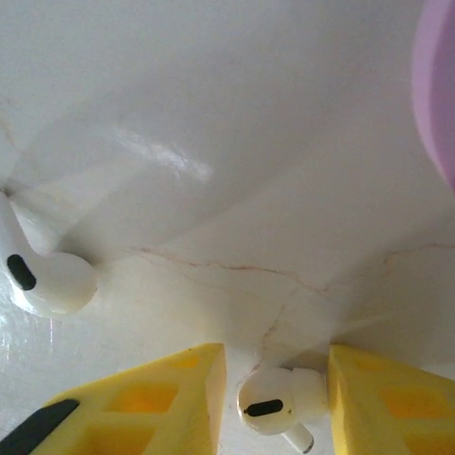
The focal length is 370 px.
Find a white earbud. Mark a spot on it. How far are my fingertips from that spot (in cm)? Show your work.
Where the fingertips would meet: pixel (276, 360), depth ≈ 9.4 cm
White earbud: pixel (278, 398), depth ≈ 8.6 cm
Ahead = object depth − fingertip depth = 8.6 − 9.4 = -0.8 cm
Right of the fingertips ≈ 0.0 cm
Down from the fingertips ≈ 0.6 cm
Total distance = √(ahead² + right² + down²) = √((-0.8)² + 0.0² + 0.6²) = 1.0 cm
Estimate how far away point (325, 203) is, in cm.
6.9
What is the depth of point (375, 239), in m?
0.07
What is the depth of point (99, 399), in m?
0.06
